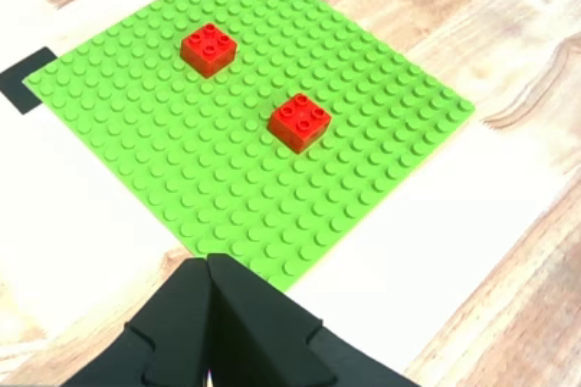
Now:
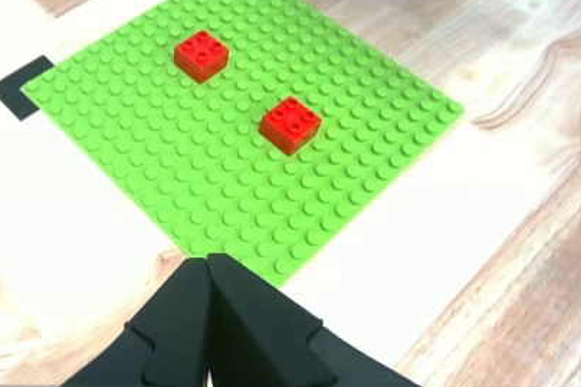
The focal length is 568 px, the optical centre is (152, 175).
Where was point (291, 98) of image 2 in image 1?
[300, 95]
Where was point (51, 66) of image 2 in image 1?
[53, 58]
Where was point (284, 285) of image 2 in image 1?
[291, 287]
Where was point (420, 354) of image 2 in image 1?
[431, 358]
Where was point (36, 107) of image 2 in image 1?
[39, 100]
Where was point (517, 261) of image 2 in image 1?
[528, 263]
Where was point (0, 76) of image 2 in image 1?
[2, 68]
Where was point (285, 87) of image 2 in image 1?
[293, 82]
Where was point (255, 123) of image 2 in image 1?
[263, 119]
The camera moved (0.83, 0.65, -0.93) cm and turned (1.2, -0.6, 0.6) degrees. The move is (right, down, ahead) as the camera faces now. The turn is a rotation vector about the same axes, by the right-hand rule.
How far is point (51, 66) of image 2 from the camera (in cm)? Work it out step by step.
Same point in image 1: (53, 58)
Lens distortion: small
Corrected for the turn = (53, 58) rotated by (-1.2, 0.6, -0.6) degrees = (58, 72)
Shift in x = 58 - 51 = 7 px, too small to triangulate
Depth ≈ 47.5 cm
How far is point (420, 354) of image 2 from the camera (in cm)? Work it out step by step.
Same point in image 1: (431, 358)
Lens distortion: small
Corrected for the turn = (431, 358) rotated by (-1.2, 0.6, -0.6) degrees = (442, 369)
Shift in x = 442 - 420 = 22 px
Pixels from centre = 442 - 152 = 290 px
Depth = (focal length × move right - pixels from centre × move ahead) / shift = (568 × 0.83 - 290 × (-0.93)) / 22 = (471.44 - (-269.7)) / 22 = 741.14 / 22 = 33.7 cm
